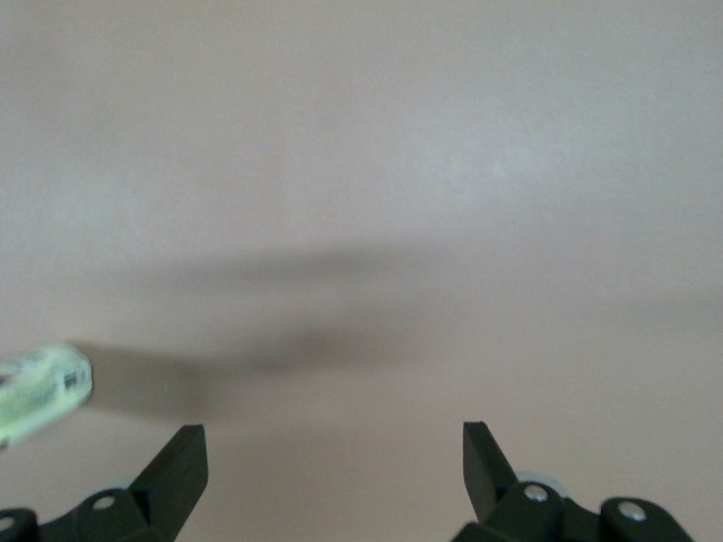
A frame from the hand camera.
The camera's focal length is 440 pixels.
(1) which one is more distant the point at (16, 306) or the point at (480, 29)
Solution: point at (16, 306)
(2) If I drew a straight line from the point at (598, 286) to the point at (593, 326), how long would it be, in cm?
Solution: 3.9
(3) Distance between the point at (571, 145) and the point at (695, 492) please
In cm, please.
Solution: 36.1
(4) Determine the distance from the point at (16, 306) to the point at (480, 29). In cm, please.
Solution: 54.4
